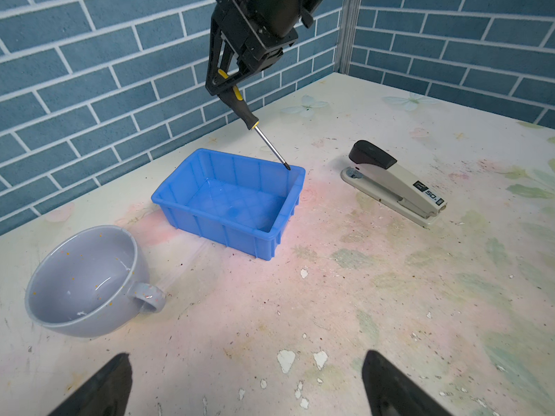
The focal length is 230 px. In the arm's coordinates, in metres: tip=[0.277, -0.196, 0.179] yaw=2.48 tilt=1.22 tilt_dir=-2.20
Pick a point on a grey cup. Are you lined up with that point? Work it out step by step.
Grey cup: at (89, 290)
Where the gripper would land if it went straight down: (263, 410)
Offset right in the image ≈ -0.225 m
Offset up in the image ≈ 0.125 m
Image right, in the arm's axes = (cos(yaw), sin(yaw)) = (cos(2.48), sin(2.48)) = (-0.789, 0.614)
Image up, in the arm's axes = (-sin(yaw), cos(yaw)) = (-0.614, -0.789)
Move = offset right * image right + offset up * image up = -0.225 * (-0.789, 0.614) + 0.125 * (-0.614, -0.789) = (0.101, -0.237) m
Target = tip + move = (0.277, -0.196) + (0.101, -0.237) = (0.378, -0.433) m
Length of the move = sqrt(0.101^2 + (-0.237)^2) = 0.258 m
Lined up (within 0.02 m)? 0.258 >= 0.02, so no
